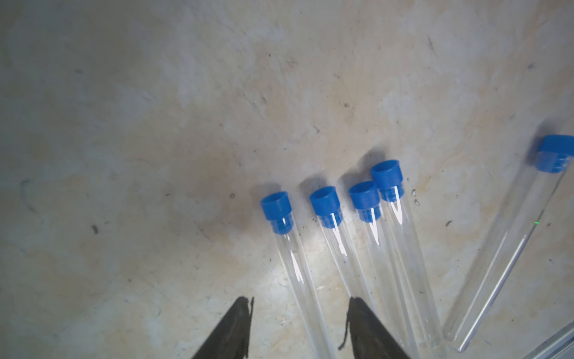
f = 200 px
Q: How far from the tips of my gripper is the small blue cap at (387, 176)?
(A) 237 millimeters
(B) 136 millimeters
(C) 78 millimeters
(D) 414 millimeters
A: C
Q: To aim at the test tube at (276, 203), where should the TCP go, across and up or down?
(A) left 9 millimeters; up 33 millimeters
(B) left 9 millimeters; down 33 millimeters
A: A
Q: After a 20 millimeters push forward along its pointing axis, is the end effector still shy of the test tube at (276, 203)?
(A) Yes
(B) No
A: A
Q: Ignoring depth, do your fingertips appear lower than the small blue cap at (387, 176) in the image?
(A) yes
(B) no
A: A
